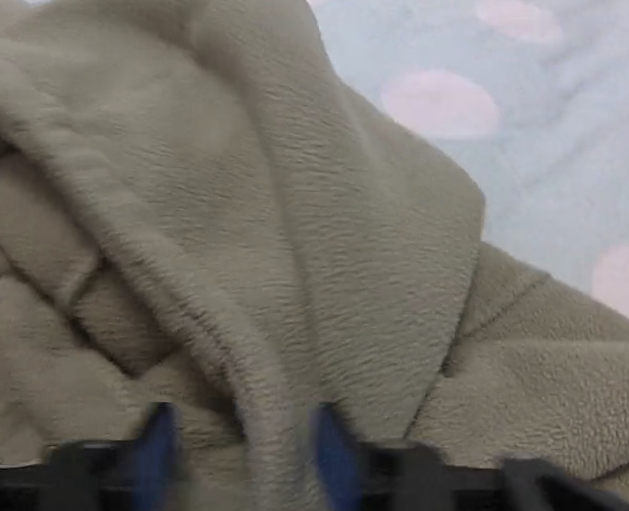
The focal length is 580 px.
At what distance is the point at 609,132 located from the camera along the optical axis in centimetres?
33.3

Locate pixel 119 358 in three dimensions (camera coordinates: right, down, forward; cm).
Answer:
(-5.6, 3.0, 15.8)

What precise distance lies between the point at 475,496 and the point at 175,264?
9.2 cm

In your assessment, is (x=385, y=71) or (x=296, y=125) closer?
(x=296, y=125)

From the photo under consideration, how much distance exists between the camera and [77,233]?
161 mm

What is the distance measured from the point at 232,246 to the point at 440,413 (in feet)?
0.238

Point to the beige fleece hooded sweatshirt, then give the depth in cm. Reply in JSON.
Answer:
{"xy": [258, 192], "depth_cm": 16.1}

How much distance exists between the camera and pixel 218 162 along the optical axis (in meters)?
0.165

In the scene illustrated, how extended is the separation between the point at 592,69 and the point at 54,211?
0.375 m

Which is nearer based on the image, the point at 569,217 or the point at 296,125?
the point at 296,125

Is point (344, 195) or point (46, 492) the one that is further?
point (344, 195)

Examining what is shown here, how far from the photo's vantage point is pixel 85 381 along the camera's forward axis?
155 millimetres

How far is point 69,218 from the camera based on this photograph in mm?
163

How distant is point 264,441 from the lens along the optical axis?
0.404ft

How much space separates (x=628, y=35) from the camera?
1.350ft

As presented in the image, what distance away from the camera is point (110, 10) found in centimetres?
21.9

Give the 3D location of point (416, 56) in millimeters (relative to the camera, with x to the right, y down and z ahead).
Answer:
(71, -134, 372)

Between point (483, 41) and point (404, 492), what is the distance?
0.378 meters
